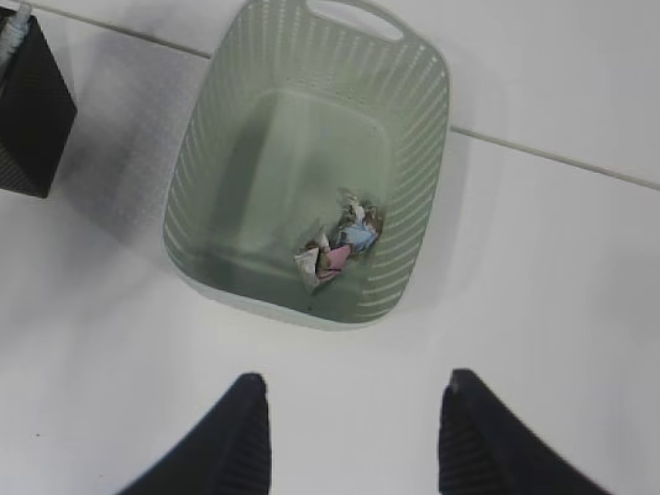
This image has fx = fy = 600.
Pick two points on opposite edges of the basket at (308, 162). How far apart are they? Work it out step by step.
Physical span ≈ 16.0 cm
Opposite edges: (188, 122), (435, 191)
Apparent span = √((435 - 188)² + (191 - 122)²) = 256 px
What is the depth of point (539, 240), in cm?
49.0
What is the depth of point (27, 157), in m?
0.374
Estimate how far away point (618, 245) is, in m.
0.504
